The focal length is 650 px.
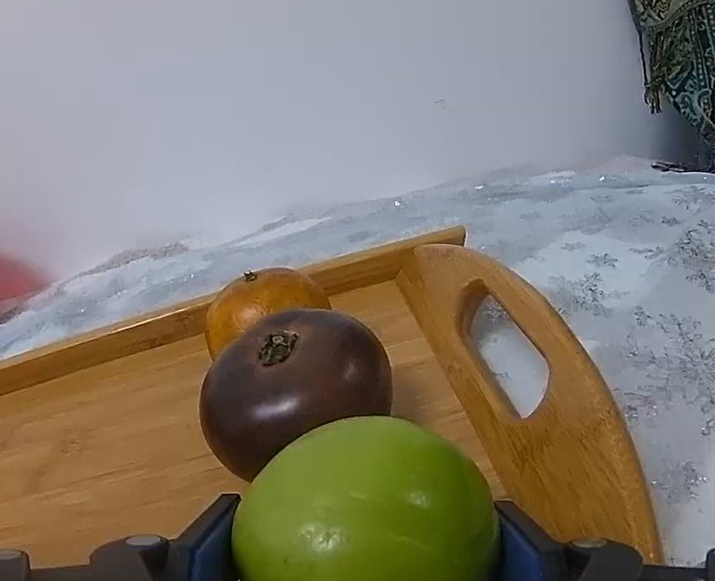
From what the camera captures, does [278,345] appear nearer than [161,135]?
Yes

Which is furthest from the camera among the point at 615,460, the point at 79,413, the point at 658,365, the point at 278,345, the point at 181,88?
the point at 181,88

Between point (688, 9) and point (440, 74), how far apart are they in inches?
10.17

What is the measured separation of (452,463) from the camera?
0.117 m

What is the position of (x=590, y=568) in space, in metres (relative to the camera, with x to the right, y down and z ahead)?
(0.034, 0.040, 0.084)

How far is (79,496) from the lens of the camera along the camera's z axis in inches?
9.08

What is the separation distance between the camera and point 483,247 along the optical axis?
391 mm

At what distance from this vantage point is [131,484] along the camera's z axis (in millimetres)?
231

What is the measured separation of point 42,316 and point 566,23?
0.575 metres

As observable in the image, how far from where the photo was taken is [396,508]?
107mm

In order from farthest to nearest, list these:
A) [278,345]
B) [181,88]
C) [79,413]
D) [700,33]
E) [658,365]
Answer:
[181,88], [700,33], [79,413], [658,365], [278,345]

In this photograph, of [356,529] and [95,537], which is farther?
[95,537]

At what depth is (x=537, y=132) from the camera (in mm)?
665

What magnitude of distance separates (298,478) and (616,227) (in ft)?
1.066

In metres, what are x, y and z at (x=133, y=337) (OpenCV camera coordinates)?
(-0.121, 0.024, 0.334)

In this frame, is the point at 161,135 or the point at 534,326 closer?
the point at 534,326

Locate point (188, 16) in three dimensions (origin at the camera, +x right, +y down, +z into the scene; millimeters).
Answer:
(-167, -275, 590)

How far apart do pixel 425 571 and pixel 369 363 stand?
10.0 cm

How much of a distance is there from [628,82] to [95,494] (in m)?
0.659

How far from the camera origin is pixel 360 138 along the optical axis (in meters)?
0.654

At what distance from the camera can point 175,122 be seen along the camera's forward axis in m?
0.628

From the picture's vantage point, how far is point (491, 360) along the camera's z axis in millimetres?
246

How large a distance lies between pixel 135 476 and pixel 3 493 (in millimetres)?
70
